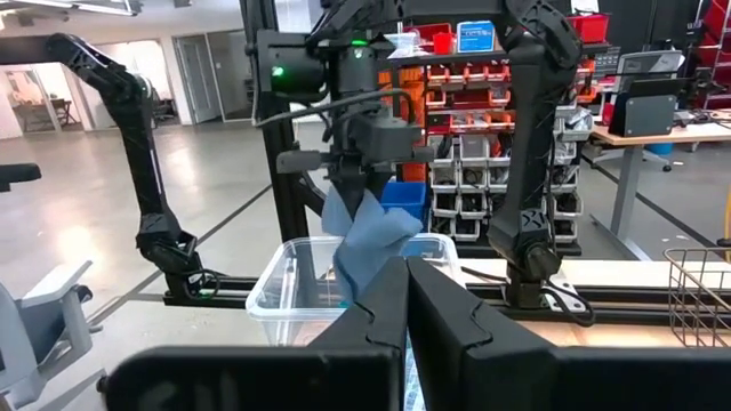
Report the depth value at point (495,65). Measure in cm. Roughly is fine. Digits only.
202
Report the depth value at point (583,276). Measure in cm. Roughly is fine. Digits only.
65
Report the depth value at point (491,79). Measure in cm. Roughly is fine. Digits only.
202
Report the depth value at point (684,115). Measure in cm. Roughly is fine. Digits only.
198
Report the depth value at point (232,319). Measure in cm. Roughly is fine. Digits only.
196
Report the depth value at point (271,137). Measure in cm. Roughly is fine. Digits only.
52
